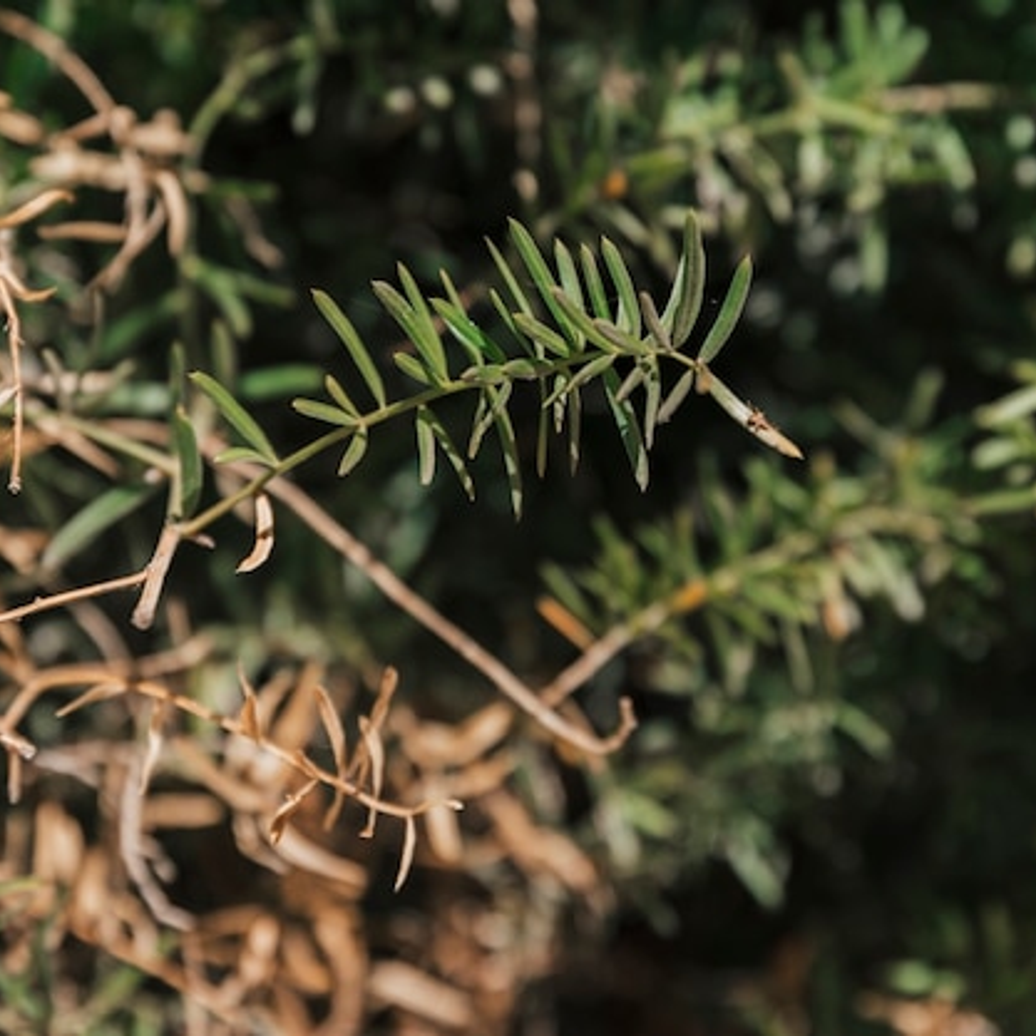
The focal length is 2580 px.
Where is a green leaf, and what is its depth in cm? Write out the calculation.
Position in the image: (686, 286)
Endpoints: (677, 346), (694, 214)
Span in the image = √((694 - 677)² + (346 - 214)²) = 133 px
True span ≈ 1.9 cm
Depth = focal length × true span / span in the image = 2580 × 1.9 / 133 = 36.9 cm
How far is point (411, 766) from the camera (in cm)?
52.6
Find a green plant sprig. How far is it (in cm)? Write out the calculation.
Position in the image: (490, 368)
Endpoints: (177, 443), (739, 314)
Span in the image = √((739 - 177)² + (443 - 314)²) = 577 px
True span ≈ 8.4 cm
Depth = focal length × true span / span in the image = 2580 × 8.4 / 577 = 37.6 cm
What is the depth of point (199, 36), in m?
0.503
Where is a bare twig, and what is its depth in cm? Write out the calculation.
Position in the image: (450, 629)
Endpoints: (267, 485), (614, 749)
Span in the image = √((614 - 267)² + (749 - 485)²) = 436 px
True span ≈ 7.7 cm
Depth = focal length × true span / span in the image = 2580 × 7.7 / 436 = 45.6 cm
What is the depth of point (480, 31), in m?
0.501
